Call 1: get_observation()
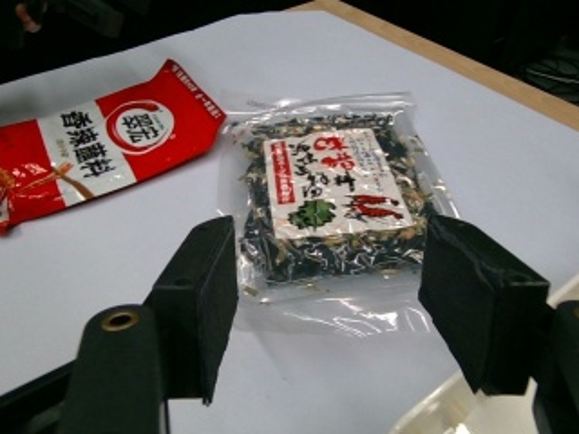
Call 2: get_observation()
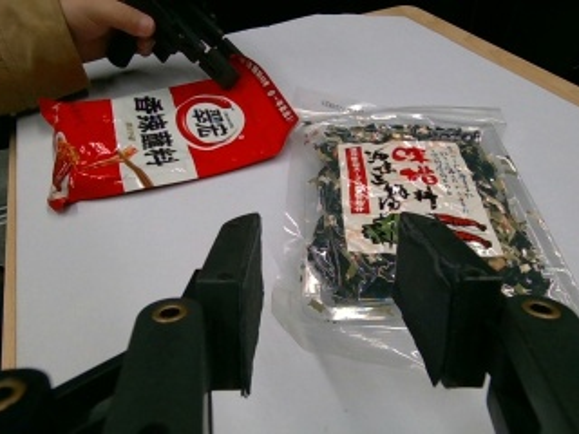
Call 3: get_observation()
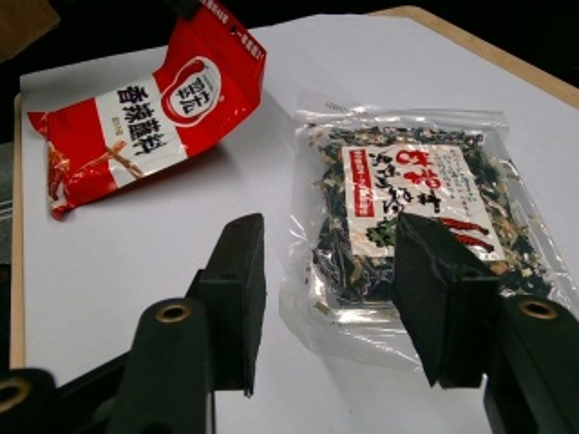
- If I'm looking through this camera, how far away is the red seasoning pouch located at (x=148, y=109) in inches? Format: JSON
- {"value_in": 14.1}
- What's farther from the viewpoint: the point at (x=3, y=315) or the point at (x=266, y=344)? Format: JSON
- {"value": "point at (x=3, y=315)"}
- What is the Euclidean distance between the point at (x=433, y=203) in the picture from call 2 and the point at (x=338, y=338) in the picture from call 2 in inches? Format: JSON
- {"value_in": 4.8}
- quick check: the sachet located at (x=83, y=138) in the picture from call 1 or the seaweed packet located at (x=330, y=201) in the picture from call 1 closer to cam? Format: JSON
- {"value": "seaweed packet"}
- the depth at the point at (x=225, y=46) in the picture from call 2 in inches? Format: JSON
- {"value_in": 16.2}
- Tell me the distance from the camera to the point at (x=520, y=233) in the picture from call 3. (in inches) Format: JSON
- {"value_in": 10.3}
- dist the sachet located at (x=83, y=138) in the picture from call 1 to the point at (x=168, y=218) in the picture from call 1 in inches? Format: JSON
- {"value_in": 5.5}
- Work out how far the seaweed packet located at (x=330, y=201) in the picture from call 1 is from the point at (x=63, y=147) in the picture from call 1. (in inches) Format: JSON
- {"value_in": 10.0}
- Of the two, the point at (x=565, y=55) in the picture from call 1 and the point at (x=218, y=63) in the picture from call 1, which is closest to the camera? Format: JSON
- {"value": "point at (x=218, y=63) in the picture from call 1"}
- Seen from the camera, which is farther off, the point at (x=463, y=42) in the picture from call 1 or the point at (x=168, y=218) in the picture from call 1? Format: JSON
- {"value": "point at (x=463, y=42) in the picture from call 1"}
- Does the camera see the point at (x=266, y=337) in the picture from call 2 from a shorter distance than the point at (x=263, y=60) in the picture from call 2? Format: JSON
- {"value": true}
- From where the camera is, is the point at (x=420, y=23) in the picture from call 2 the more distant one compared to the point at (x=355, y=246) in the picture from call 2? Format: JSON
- {"value": true}
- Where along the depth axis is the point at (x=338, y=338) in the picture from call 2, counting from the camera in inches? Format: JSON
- {"value_in": 8.2}
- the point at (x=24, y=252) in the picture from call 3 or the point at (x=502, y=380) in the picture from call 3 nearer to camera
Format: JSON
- {"value": "point at (x=502, y=380) in the picture from call 3"}
